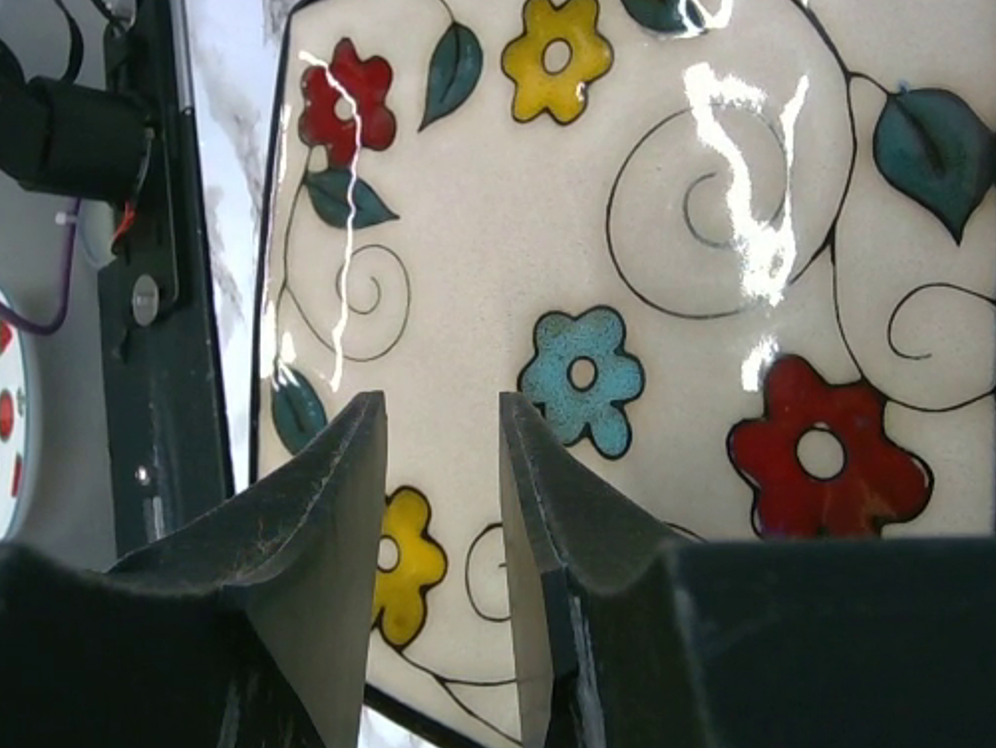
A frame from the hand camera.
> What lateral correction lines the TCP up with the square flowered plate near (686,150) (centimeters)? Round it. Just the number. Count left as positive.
-5
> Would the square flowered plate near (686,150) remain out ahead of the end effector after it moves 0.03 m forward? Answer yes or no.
Yes.
